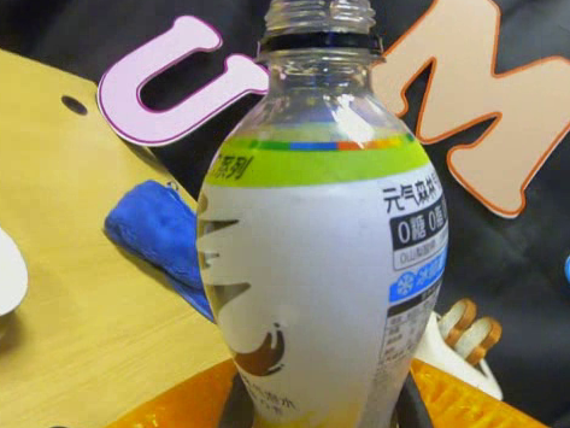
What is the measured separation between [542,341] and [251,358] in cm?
67.1

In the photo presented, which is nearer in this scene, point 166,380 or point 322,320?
point 322,320

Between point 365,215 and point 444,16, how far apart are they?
70.8cm

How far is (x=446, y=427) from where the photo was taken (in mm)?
84

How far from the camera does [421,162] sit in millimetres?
83

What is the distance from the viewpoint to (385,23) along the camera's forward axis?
0.63m

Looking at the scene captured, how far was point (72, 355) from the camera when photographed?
28.1cm

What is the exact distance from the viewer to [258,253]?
77 mm

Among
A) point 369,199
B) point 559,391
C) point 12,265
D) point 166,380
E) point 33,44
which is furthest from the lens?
point 33,44

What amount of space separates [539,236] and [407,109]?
342mm

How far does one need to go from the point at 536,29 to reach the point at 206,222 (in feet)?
2.48

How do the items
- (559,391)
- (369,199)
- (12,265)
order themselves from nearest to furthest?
(369,199)
(12,265)
(559,391)

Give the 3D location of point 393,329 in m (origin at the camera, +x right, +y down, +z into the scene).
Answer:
(0.023, 0.029, 0.080)

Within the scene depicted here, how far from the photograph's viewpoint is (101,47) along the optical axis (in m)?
0.93

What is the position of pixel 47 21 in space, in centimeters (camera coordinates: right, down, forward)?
(-83.6, -70.9, 98.5)

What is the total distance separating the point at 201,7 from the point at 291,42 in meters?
0.93

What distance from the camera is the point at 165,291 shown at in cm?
47.1

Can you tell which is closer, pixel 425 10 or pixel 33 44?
pixel 425 10

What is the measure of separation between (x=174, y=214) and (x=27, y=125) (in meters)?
0.33

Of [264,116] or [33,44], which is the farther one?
[33,44]

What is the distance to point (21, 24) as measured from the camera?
0.95m

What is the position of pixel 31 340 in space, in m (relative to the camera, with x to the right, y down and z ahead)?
(-0.214, 0.122, 0.260)

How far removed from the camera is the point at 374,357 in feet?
0.27
